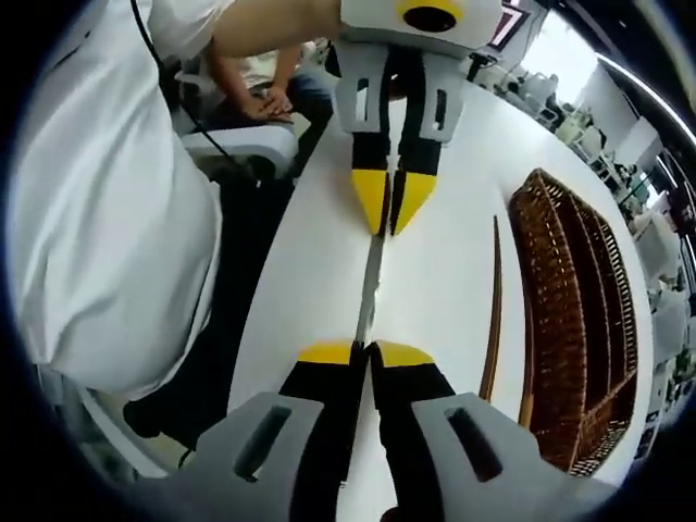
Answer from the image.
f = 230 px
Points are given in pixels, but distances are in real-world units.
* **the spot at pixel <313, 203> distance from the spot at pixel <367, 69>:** 10 centimeters
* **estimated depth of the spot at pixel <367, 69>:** 10 centimeters
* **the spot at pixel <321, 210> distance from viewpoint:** 16 centimeters
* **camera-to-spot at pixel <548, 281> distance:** 15 centimeters
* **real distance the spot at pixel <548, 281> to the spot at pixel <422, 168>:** 14 centimeters
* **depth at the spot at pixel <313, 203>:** 16 centimeters
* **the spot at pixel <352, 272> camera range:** 14 centimeters
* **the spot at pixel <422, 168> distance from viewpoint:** 13 centimeters
